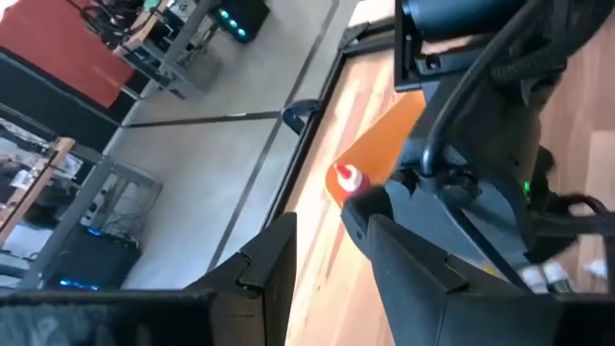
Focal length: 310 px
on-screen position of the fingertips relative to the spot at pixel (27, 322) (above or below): above
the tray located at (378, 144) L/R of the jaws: right
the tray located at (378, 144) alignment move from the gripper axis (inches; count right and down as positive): [3.2, 2.0]
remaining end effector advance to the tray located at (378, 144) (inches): 12.6
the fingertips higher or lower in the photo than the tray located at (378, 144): lower
